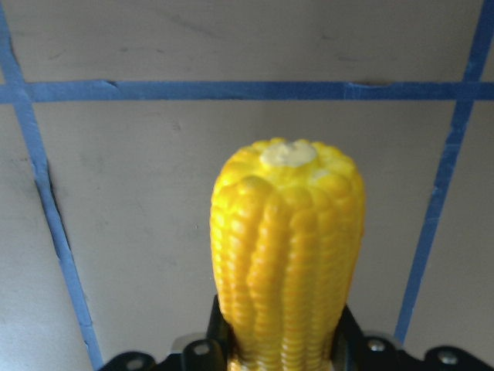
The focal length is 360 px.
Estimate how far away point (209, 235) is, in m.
0.23
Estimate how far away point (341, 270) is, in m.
0.11
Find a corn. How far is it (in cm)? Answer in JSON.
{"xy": [287, 220], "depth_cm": 9.9}
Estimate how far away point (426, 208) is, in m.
0.22
